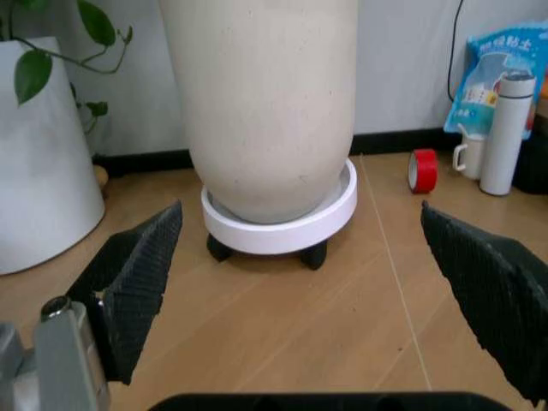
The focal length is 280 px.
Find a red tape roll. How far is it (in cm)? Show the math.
Position in the image: (421, 171)
Opposite edges: (408, 171), (437, 171)
Size in pixels = 437 - 408 = 29 px
Actual size ≈ 8.0 cm
Depth = focal length · actual size / size in pixels = 280 · 8.0 / 29 = 77.2 cm
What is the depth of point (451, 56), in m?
0.864
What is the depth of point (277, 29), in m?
0.424
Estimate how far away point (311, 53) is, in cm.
45.0
